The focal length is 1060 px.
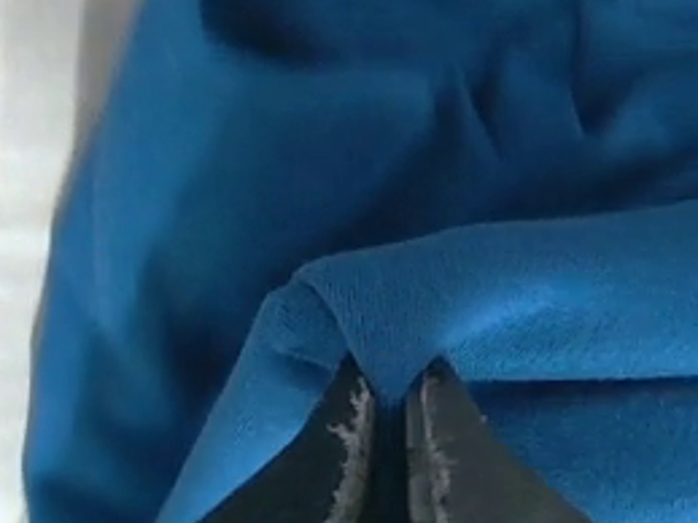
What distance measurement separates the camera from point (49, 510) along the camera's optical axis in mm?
232

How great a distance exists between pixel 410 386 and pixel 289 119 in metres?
0.074

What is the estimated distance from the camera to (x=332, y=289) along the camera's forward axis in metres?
0.145

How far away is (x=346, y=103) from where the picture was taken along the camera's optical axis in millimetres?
189

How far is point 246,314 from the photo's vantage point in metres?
0.205

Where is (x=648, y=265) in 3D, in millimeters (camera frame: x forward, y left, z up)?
(164, -47, -1)

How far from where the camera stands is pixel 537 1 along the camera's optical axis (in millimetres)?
201

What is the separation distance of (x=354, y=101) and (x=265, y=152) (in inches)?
0.72

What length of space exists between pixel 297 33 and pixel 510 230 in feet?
0.184

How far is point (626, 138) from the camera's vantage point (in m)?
0.209

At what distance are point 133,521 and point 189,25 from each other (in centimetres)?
11.1

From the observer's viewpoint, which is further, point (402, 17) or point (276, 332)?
point (402, 17)

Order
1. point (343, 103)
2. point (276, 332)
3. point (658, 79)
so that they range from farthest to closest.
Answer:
point (658, 79) → point (343, 103) → point (276, 332)

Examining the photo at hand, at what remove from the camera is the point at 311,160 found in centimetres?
19.2

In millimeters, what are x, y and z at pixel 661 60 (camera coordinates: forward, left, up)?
(212, -64, 41)

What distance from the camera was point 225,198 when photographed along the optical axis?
0.630ft

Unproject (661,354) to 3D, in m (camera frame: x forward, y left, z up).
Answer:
(0.166, -0.050, -0.015)

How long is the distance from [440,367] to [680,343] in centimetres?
5.4

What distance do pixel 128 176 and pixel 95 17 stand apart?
0.028 m

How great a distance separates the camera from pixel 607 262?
161 mm

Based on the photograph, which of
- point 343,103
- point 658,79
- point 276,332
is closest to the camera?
point 276,332

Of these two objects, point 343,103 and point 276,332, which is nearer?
point 276,332
